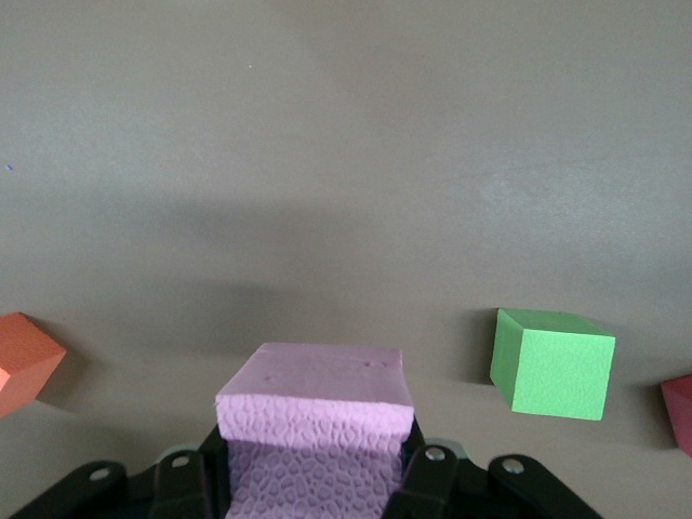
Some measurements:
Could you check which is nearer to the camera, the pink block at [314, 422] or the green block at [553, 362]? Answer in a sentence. Of the pink block at [314, 422] and the green block at [553, 362], the one in front from the camera's view is the pink block.
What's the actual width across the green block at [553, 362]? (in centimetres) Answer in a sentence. The physical width of the green block at [553, 362] comes out to 8.1 cm.
